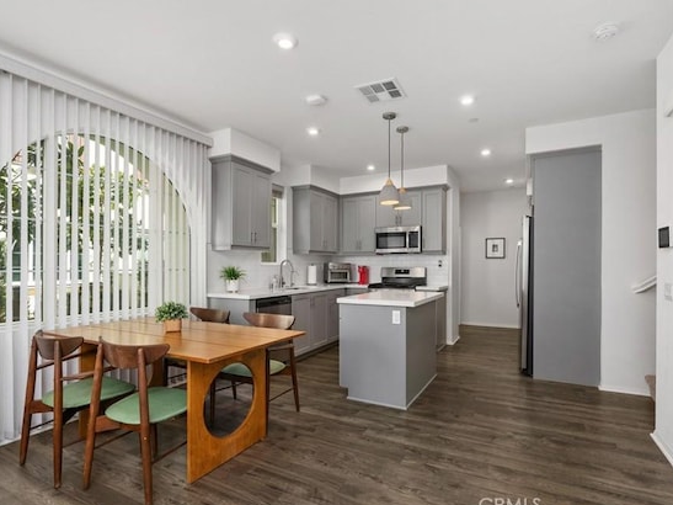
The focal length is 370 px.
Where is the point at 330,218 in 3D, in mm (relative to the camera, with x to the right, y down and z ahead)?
(-95, -578, 6391)

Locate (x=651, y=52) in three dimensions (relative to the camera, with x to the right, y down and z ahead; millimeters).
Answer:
(2234, -1416, 2570)

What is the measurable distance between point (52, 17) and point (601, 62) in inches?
147

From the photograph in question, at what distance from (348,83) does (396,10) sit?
0.95 meters

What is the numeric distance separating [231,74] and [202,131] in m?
1.45

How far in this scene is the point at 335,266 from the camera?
6547 mm

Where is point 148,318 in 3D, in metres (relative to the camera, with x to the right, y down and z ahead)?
(-1.73, 0.61, 3.51)

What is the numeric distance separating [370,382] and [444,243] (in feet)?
10.1

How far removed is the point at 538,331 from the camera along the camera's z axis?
4080 millimetres

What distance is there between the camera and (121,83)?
317 cm

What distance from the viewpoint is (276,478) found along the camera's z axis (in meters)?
2.24

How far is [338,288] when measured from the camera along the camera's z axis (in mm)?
5927

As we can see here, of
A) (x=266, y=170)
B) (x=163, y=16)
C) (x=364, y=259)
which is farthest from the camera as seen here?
(x=364, y=259)

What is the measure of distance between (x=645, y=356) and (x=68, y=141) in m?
5.59

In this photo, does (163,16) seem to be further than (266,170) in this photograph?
No

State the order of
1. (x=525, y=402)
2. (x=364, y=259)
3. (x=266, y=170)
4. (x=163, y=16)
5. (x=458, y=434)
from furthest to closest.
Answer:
(x=364, y=259)
(x=266, y=170)
(x=525, y=402)
(x=458, y=434)
(x=163, y=16)

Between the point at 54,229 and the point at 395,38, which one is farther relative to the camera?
the point at 54,229

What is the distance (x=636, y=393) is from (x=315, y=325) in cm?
373

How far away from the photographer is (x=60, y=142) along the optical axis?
10.2ft

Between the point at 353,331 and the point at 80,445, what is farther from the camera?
the point at 353,331

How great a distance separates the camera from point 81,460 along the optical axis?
2511 mm

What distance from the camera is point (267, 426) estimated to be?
9.49 ft

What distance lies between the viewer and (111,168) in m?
3.45
